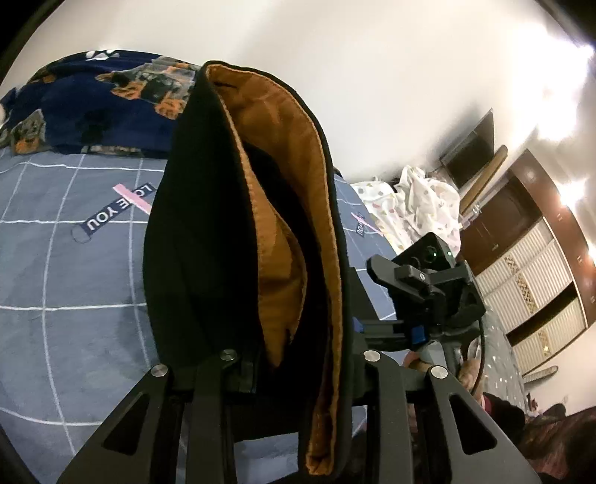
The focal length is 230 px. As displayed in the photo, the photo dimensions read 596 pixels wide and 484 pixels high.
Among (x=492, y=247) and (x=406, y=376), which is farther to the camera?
(x=492, y=247)

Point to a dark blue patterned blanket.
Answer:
[93, 108]

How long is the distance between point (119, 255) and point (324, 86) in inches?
28.26

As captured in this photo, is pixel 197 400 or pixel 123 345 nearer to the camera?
pixel 197 400

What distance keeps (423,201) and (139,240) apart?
3.999 feet

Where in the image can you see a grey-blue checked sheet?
(67, 261)

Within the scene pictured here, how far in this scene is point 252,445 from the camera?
6.49 inches

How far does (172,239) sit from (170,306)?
0.130 feet

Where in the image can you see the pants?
(208, 238)

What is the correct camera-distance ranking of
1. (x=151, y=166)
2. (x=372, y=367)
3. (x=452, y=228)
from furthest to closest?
(x=452, y=228), (x=151, y=166), (x=372, y=367)

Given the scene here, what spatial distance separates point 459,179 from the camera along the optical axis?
4.870ft

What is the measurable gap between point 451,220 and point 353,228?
3.003ft

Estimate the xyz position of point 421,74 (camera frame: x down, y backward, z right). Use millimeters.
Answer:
(-712, -663, 514)

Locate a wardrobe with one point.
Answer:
[522,268]

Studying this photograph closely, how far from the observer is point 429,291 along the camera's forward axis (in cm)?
13.2

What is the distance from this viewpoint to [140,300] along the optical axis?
216 millimetres

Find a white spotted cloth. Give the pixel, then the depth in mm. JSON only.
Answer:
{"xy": [417, 208], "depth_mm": 1095}

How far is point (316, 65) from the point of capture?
1.759 feet

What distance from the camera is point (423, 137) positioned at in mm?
1058

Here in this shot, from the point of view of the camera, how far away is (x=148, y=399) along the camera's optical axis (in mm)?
48

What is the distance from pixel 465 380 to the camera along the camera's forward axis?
0.465 ft

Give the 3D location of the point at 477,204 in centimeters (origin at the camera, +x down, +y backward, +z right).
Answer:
(-55.6, -244.4, 249.6)
